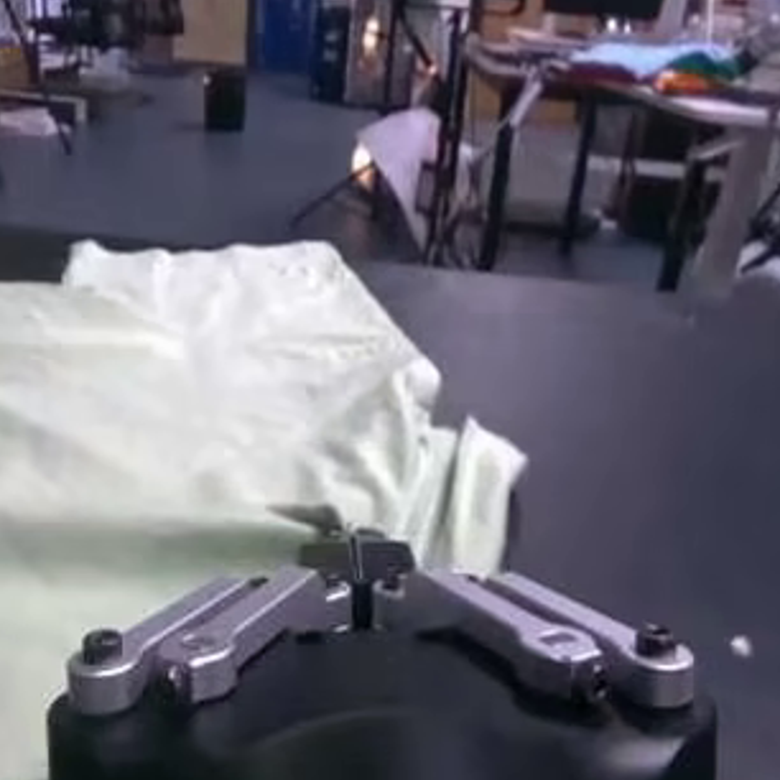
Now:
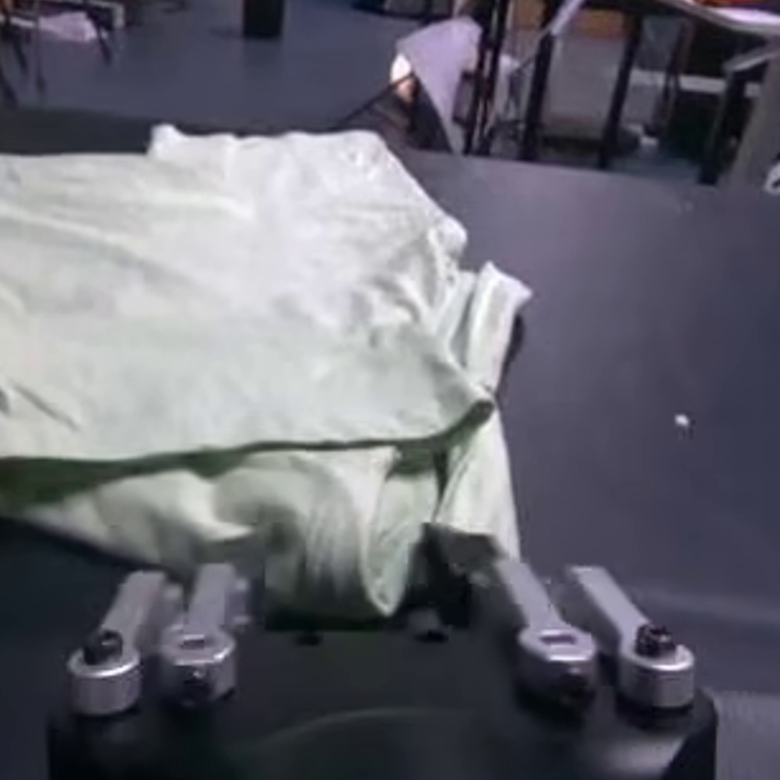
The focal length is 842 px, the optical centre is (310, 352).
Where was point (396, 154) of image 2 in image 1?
[353, 267]
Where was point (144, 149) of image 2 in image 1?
[59, 271]
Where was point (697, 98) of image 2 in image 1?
[654, 181]
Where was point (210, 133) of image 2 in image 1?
[138, 249]
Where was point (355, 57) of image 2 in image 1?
[315, 147]
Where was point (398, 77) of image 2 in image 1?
[359, 167]
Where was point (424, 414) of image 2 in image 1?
hidden
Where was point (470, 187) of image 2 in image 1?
[440, 305]
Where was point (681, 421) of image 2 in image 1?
[736, 645]
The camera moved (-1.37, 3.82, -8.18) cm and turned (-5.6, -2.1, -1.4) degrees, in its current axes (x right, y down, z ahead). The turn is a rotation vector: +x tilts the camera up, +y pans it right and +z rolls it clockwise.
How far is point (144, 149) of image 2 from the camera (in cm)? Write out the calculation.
Same point in image 1: (59, 271)
Lens distortion: small
Without the rotation = (59, 271) rotated by (5.6, 2.1, 1.4) degrees = (92, 182)
Disparity in x = 92 - 144 = -52 px
Pixels from centre = 92 - 310 = -218 px
Depth = (focal length * move right - pixels from centre * move ahead) / disparity = (842 * (-1.37) - (-218) * (-8.18)) / (-52) = (-1153.54 - 1783.24) / (-52) = -2936.78 / (-52) = 56.5 cm
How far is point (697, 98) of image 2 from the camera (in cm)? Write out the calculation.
Same point in image 1: (654, 181)
Lens distortion: small
Without the rotation = (654, 181) rotated by (5.6, 2.1, 1.4) degrees = (705, 99)
Disparity in x = 705 - 697 = 8 px, too small to triangulate
Depth ~ 351.5 cm
